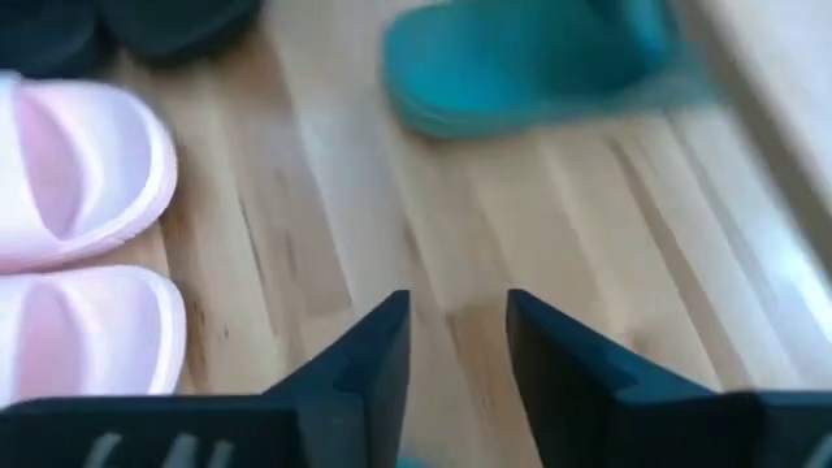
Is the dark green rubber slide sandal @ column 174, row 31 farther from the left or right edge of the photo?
right

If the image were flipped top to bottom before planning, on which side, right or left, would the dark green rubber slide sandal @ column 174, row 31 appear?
left

